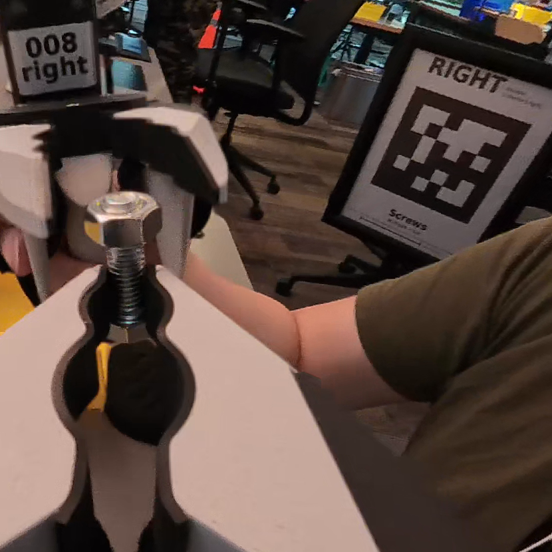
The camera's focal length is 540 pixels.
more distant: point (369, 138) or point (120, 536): point (369, 138)
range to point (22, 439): 73 mm
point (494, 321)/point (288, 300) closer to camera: point (494, 321)
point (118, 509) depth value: 385 mm
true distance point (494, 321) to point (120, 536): 303 mm
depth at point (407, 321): 437 mm
